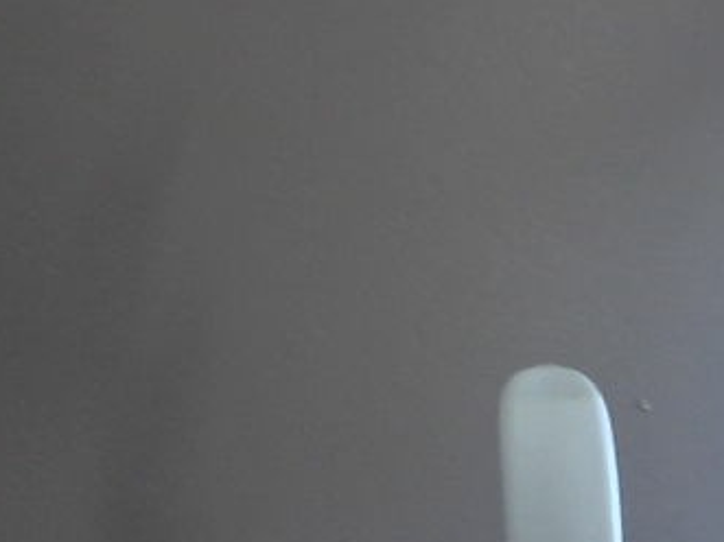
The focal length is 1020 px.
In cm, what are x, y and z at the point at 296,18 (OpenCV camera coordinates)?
(-1.9, -7.3, 29.6)

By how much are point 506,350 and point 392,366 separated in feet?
0.12

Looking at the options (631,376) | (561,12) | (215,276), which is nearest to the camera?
(215,276)

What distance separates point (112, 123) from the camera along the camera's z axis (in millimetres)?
268

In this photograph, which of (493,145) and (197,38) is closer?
(197,38)

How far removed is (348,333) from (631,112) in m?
0.13

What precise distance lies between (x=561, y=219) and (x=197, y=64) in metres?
0.12

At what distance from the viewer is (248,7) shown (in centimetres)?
29.2

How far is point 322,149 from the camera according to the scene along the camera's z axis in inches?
11.34

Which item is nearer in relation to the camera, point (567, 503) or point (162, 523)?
point (567, 503)

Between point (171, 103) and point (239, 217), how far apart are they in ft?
0.12

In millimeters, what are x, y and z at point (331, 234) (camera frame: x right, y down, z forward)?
(-8, -10, 282)

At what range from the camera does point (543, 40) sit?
1.080 ft

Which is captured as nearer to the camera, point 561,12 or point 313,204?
point 313,204

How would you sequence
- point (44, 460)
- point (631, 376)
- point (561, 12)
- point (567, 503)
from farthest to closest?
point (561, 12) → point (631, 376) → point (44, 460) → point (567, 503)

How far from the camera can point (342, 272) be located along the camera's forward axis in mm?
280

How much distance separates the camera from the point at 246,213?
0.901ft

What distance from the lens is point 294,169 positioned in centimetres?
28.3

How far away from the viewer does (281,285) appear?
0.27 meters

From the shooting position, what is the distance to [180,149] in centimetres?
27.3

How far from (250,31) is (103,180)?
6.1cm

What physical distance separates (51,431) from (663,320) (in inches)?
7.10

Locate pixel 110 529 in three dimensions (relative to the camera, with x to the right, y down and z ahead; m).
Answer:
(-0.055, 0.057, 0.242)
